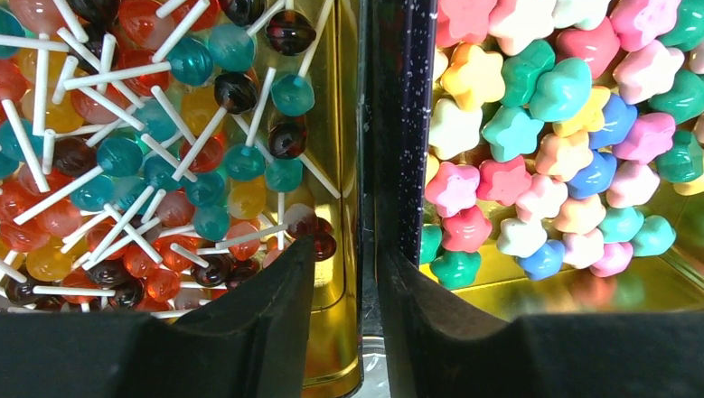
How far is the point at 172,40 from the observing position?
0.111 meters

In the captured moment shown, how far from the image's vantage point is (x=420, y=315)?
0.253 feet

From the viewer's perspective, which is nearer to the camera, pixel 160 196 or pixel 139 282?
pixel 160 196

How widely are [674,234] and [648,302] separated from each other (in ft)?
0.130

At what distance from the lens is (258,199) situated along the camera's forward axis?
0.147 metres

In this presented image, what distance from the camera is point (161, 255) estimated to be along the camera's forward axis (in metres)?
0.155

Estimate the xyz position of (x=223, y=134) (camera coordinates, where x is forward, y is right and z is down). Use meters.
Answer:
(0.135, -0.044, -0.022)

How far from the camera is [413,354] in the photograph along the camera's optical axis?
0.071 meters

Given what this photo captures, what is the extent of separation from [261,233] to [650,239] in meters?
0.195

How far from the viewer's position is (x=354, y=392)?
0.154m

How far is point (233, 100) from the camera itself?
122mm

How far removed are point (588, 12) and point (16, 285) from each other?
22.6 cm

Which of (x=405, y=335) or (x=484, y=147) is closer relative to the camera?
(x=405, y=335)

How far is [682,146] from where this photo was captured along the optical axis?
16.9cm

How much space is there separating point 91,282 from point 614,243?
0.241 meters

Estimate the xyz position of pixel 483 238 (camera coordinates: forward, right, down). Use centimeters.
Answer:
(17.8, 6.0, 1.8)

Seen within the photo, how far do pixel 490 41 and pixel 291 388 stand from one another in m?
0.129

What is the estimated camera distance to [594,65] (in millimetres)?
141

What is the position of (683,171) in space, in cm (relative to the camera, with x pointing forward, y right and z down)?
(17.2, 14.7, -1.2)

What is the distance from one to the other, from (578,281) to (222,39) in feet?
0.678

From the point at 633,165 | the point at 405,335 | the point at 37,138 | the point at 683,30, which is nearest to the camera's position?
the point at 405,335

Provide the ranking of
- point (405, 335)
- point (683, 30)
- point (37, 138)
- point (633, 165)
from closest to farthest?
point (405, 335), point (37, 138), point (683, 30), point (633, 165)

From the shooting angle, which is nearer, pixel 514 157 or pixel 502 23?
pixel 502 23
